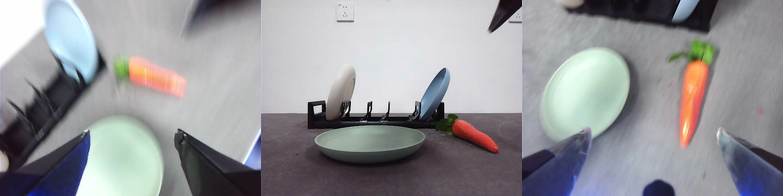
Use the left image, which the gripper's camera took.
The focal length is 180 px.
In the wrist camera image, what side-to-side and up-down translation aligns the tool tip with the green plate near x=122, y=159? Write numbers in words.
left two centimetres, down eighteen centimetres
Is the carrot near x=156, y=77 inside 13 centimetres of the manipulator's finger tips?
no
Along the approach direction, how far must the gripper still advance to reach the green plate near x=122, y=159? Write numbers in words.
twenty centimetres
